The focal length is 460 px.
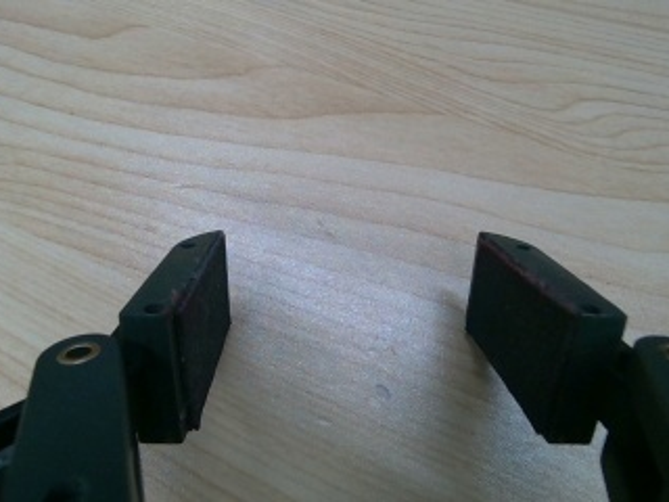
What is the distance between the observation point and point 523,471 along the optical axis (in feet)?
0.313

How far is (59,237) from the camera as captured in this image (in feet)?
0.383

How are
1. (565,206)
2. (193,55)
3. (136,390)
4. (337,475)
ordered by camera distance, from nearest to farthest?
1. (136,390)
2. (337,475)
3. (565,206)
4. (193,55)

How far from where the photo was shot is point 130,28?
158mm

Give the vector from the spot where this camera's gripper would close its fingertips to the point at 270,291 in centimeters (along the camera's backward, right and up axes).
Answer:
(0.0, -1.9, -0.4)

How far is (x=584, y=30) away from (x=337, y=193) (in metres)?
0.117

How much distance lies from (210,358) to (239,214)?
52 mm

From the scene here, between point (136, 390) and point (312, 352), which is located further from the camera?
point (312, 352)

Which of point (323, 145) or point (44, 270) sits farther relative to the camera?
point (323, 145)

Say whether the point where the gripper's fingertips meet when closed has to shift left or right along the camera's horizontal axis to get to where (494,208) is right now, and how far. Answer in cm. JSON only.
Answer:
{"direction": "right", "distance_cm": 4.1}

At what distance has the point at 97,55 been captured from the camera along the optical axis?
0.495ft

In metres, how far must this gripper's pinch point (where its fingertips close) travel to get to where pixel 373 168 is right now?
0.038

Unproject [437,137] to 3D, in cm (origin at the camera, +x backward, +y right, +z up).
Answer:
(-14.0, 3.1, 3.5)

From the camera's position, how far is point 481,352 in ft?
0.354

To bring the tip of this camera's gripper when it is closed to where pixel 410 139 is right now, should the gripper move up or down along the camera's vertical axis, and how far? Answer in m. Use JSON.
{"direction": "up", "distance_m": 0.040}

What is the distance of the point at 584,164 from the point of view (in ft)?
0.454

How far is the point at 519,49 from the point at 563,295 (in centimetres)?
12.3

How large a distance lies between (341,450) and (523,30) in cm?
15.6

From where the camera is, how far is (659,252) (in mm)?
125

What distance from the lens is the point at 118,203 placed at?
0.403 feet

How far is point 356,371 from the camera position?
0.342 feet

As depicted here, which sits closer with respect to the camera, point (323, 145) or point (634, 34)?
point (323, 145)

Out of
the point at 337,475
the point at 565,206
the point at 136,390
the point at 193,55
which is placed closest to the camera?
the point at 136,390

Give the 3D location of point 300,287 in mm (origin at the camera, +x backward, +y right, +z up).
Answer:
(-114, -9, -9)

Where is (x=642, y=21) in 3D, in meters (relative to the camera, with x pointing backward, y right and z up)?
(-0.172, 0.113, 0.084)

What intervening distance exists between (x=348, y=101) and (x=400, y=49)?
0.105 ft

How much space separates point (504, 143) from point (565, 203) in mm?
25
